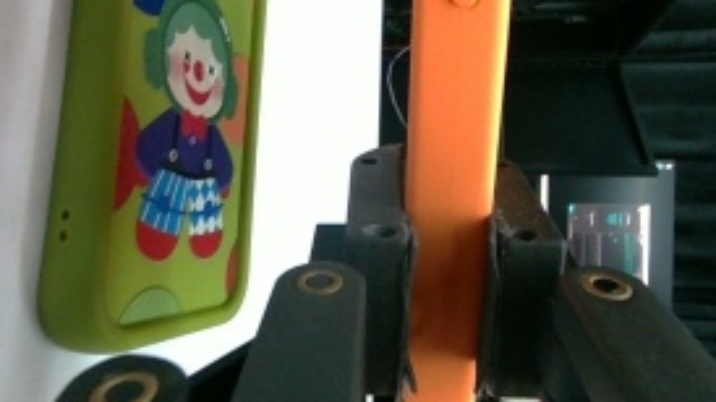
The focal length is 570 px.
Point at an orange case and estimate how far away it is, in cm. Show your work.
Pixel: (448, 267)
Edges: (409, 150), (495, 153)
Apparent size = √((495 - 409)² + (153 - 150)²) = 86 px
True size ≈ 1.2 cm
Distance from the camera = focal length × true size / apparent size = 570 × 1.2 / 86 = 8.0 cm
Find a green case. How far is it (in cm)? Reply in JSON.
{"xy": [147, 223], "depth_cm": 13.8}
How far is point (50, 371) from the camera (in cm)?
12.2
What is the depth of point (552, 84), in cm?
158.4
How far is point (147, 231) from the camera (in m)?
0.138
